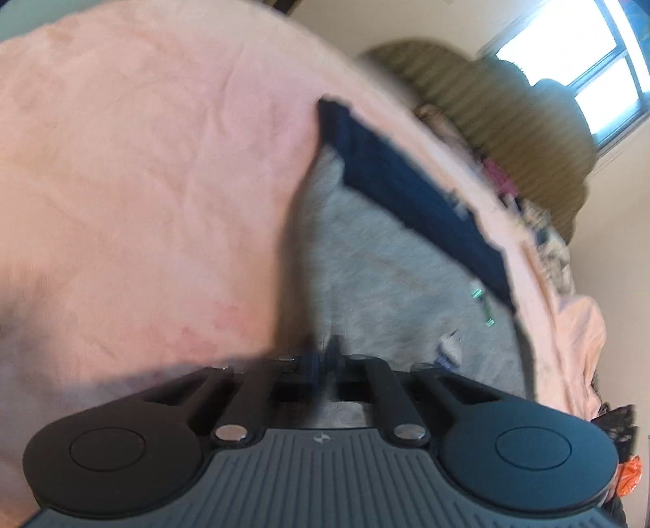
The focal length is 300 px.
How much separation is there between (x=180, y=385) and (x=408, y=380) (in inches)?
2.80

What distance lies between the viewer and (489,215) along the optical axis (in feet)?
2.011

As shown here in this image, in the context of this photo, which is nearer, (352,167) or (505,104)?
(352,167)

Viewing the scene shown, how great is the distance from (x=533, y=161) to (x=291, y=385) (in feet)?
6.319

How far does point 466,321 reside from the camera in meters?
0.275

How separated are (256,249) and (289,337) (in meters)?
0.046

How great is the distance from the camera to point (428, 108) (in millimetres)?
1244

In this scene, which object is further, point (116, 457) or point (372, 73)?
point (372, 73)

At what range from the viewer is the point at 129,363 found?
90mm

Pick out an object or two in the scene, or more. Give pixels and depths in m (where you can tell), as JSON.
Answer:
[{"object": "olive headboard", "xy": [508, 122], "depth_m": 1.243}, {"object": "window", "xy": [589, 61]}, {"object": "navy band", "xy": [406, 195]}, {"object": "pink bed sheet", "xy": [142, 183], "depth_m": 0.125}]

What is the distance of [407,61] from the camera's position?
1.117 meters

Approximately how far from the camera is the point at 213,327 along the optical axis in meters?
0.118

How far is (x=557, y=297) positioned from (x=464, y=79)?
1.075m

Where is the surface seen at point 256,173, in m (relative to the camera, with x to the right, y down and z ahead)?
(-0.039, -0.062, 0.179)

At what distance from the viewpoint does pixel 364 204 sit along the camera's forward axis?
0.813 ft

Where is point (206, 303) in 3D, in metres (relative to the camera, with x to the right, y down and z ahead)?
(-0.047, 0.012, 0.121)

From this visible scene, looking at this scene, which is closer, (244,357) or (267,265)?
(244,357)

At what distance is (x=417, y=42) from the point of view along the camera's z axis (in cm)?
104.1
